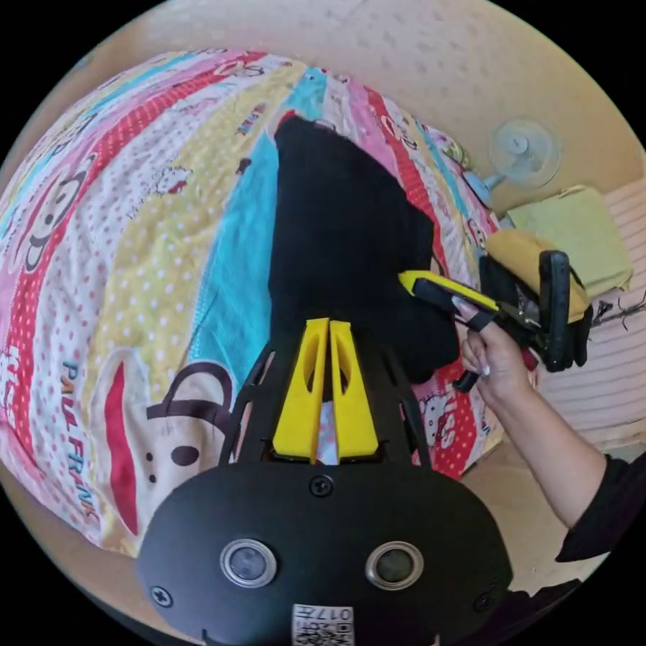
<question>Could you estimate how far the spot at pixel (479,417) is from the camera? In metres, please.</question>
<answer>approximately 0.333 m</answer>
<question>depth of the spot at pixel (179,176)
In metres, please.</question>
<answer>approximately 0.209 m</answer>
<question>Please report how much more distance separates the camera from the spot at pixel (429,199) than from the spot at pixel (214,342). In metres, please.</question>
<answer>approximately 0.301 m</answer>
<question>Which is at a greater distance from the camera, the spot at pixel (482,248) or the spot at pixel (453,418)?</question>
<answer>the spot at pixel (482,248)</answer>
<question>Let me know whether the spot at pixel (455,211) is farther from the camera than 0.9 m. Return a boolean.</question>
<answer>false</answer>
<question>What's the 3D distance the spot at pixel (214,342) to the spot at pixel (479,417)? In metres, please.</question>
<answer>approximately 0.507 m</answer>
